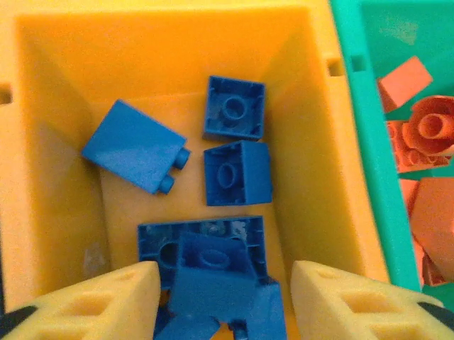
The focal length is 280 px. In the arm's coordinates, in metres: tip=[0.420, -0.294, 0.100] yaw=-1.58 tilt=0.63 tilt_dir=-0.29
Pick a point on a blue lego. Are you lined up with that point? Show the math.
Blue lego: at (136, 148)
Where the gripper would land, going straight down: (213, 263)
Error right in the image ≈ -0.034 m
Error up in the image ≈ 0.051 m
Image right, in the arm's axes = (cos(yaw), sin(yaw)) = (cos(-1.58), sin(-1.58)) = (-0.009, -1.000)
Image up, in the arm's axes = (-sin(yaw), cos(yaw)) = (1.000, -0.009)
Move = error right × image right + error up × image up = -0.034 × (-0.009, -1.000) + 0.051 × (1.000, -0.009) = (0.051, 0.034) m
Goal = tip + move = (0.420, -0.294) + (0.051, 0.034) = (0.471, -0.260) m
Distance to move = √(0.051² + 0.034²) = 0.061 m
Lined up (within 0.02 m)? 0.061 ≥ 0.02, so no
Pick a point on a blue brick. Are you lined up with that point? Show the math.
Blue brick: at (237, 166)
Where the gripper would land, going straight down: (213, 263)
Error right in the image ≈ 0.016 m
Error up in the image ≈ 0.045 m
Image right, in the arm's axes = (cos(yaw), sin(yaw)) = (cos(-1.58), sin(-1.58)) = (-0.009, -1.000)
Image up, in the arm's axes = (-sin(yaw), cos(yaw)) = (1.000, -0.009)
Move = error right × image right + error up × image up = 0.016 × (-0.009, -1.000) + 0.045 × (1.000, -0.009) = (0.045, -0.016) m
Goal = tip + move = (0.420, -0.294) + (0.045, -0.016) = (0.465, -0.310) m
Distance to move = √(0.045² + (-0.016)²) = 0.048 m
Lined up (within 0.02 m)? 0.048 ≥ 0.02, so no
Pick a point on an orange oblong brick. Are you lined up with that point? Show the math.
Orange oblong brick: at (410, 78)
Where the gripper would land, going straight down: (213, 263)
Error right in the image ≈ 0.119 m
Error up in the image ≈ 0.097 m
Image right, in the arm's axes = (cos(yaw), sin(yaw)) = (cos(-1.58), sin(-1.58)) = (-0.009, -1.000)
Image up, in the arm's axes = (-sin(yaw), cos(yaw)) = (1.000, -0.009)
Move = error right × image right + error up × image up = 0.119 × (-0.009, -1.000) + 0.097 × (1.000, -0.009) = (0.096, -0.120) m
Goal = tip + move = (0.420, -0.294) + (0.096, -0.120) = (0.516, -0.414) m
Distance to move = √(0.096² + (-0.120)²) = 0.154 m
Lined up (within 0.02 m)? 0.154 ≥ 0.02, so no
